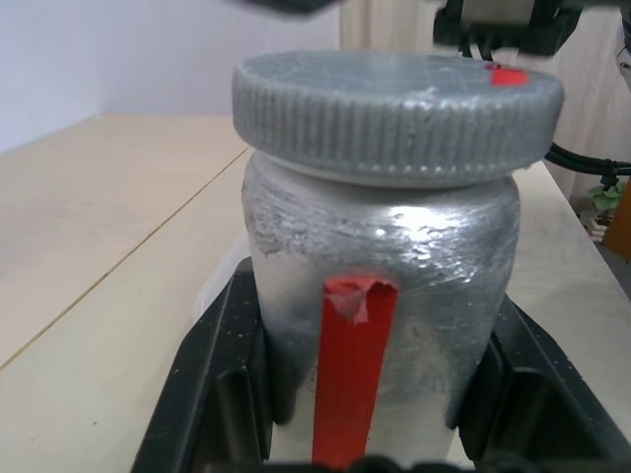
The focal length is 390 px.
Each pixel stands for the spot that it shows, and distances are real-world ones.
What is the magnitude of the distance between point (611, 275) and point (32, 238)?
503 millimetres

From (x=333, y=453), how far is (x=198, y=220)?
338mm

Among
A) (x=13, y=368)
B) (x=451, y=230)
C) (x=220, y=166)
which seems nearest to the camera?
(x=451, y=230)

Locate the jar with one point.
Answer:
[379, 287]

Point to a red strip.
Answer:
(352,369)

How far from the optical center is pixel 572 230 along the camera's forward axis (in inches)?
13.26

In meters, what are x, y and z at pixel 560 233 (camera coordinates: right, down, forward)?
(0.212, -0.004, 0.336)

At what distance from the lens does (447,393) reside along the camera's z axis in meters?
0.06

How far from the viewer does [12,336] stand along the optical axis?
0.846 ft

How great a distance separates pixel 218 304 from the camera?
2.77 inches

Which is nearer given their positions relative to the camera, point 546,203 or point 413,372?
point 413,372

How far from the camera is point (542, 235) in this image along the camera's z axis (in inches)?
13.17

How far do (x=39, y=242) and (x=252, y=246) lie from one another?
394 millimetres

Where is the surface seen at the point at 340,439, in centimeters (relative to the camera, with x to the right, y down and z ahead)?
(0.4, 3.4, 6.5)

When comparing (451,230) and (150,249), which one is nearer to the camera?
(451,230)

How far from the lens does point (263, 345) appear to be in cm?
6.7

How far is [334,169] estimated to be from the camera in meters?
0.05

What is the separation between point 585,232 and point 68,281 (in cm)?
43.4

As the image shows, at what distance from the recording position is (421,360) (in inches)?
2.32
